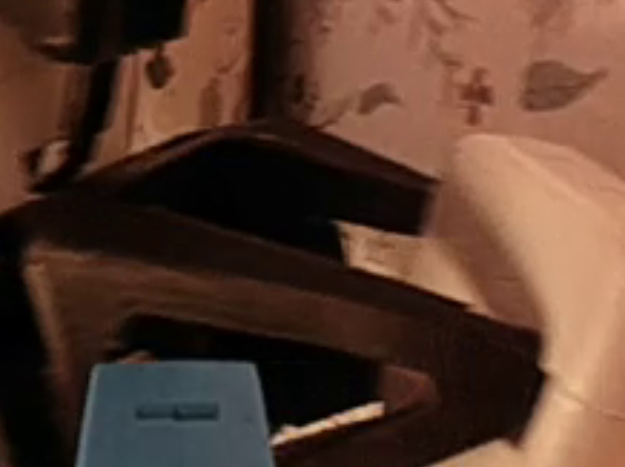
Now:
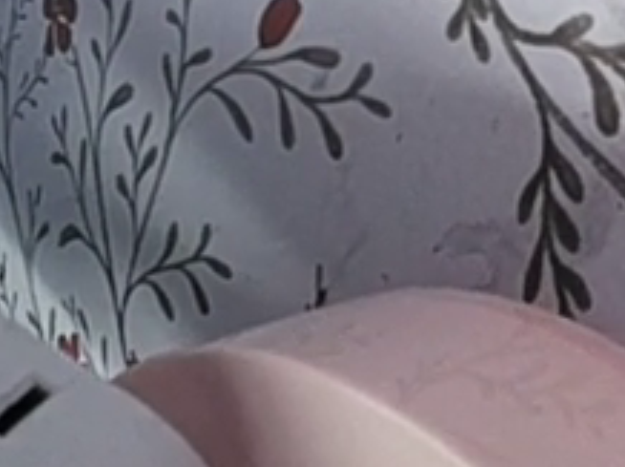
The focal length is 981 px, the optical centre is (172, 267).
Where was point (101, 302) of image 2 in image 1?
hidden
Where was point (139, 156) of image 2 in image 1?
hidden
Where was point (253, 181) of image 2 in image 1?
hidden
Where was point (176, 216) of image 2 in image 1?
hidden
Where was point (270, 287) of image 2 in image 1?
hidden
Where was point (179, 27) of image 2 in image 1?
hidden
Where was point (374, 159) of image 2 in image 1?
out of view
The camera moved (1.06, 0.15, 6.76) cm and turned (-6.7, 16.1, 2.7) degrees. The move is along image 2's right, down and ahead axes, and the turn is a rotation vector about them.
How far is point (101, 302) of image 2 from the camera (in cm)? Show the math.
In image 1: hidden, so can't triangulate
Estimated depth ≈ 19.5 cm
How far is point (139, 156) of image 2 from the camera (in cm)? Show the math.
In image 1: hidden, so can't triangulate
Estimated depth ≈ 18.1 cm
